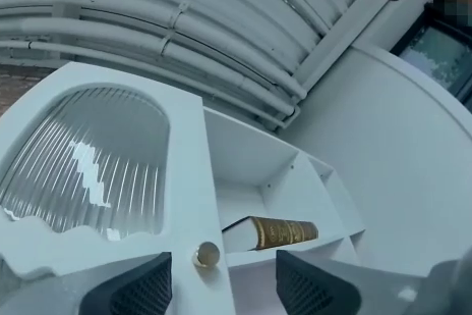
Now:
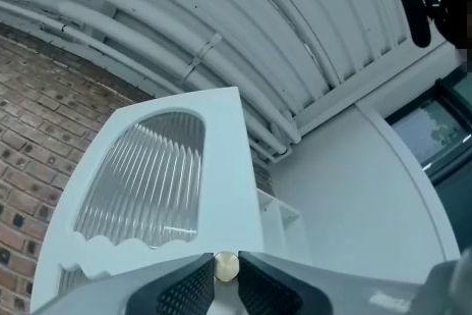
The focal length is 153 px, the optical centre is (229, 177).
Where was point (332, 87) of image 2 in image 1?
[322, 35]
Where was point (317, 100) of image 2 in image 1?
[312, 52]
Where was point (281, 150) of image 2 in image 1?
[289, 111]
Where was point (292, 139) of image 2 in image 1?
[299, 96]
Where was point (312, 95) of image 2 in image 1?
[305, 48]
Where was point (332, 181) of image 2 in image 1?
[354, 130]
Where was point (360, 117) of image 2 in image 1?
[363, 57]
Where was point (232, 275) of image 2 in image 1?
moved
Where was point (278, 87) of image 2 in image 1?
[266, 47]
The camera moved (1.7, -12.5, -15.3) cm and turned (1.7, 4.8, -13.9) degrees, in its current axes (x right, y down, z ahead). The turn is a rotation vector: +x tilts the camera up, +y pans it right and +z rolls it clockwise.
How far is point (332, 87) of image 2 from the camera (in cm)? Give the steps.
Match in image 1: (322, 35)
Lens distortion: too large to triangulate
Depth by eye ~ 121.3 cm
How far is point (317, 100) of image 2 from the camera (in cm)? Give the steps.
Match in image 1: (312, 52)
Lens distortion: too large to triangulate
Depth by eye ~ 129.6 cm
